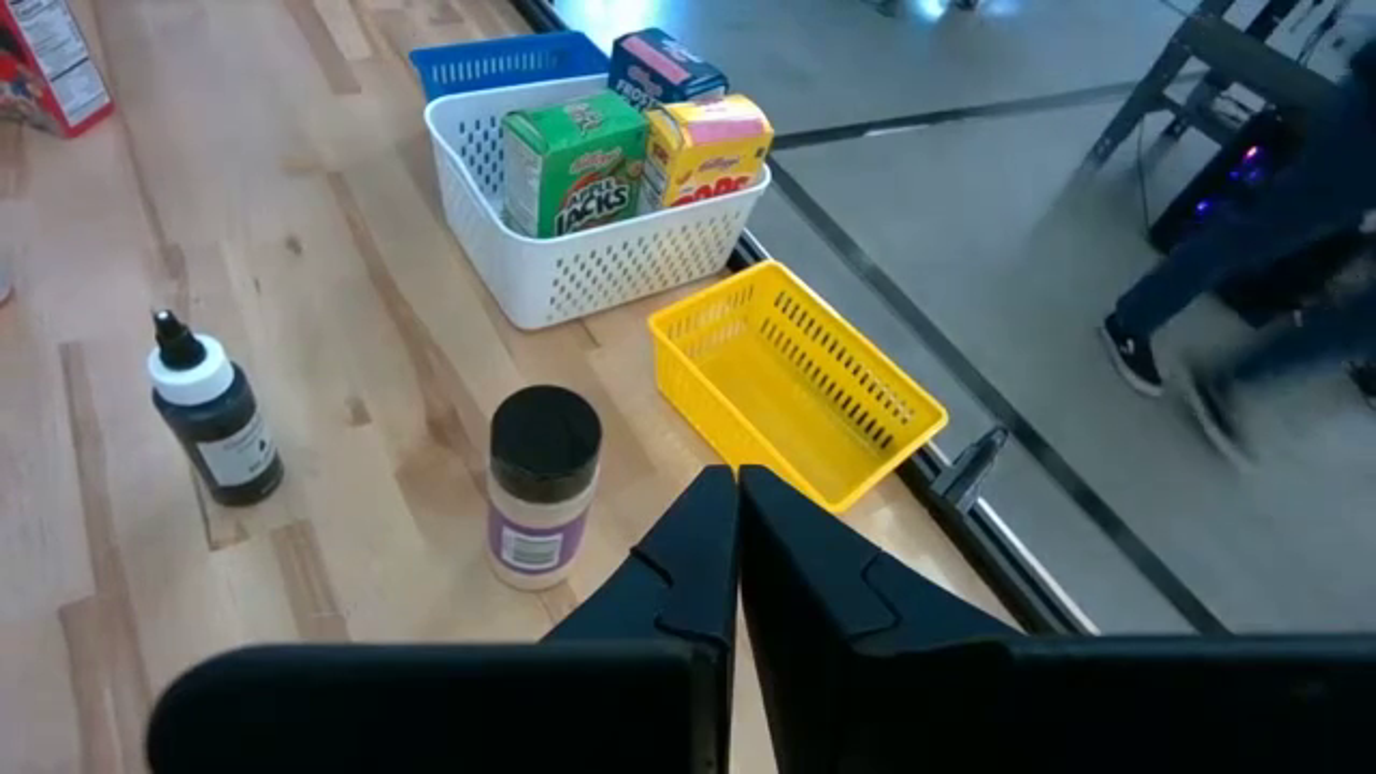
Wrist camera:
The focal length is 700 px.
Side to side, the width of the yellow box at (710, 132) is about 0.081 meters.
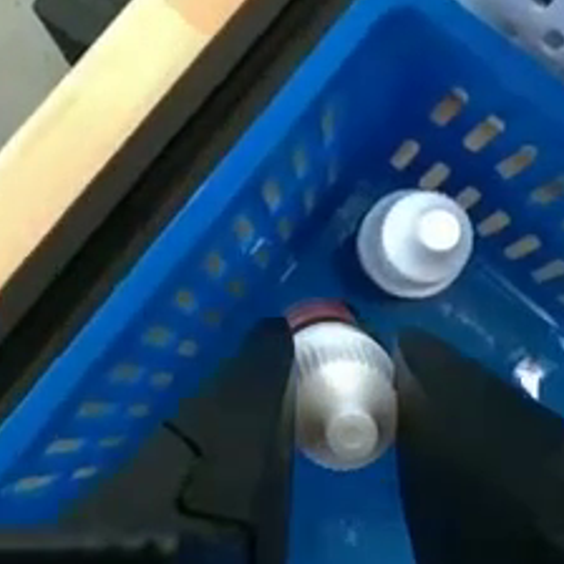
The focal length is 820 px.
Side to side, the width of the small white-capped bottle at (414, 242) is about 0.016 meters.
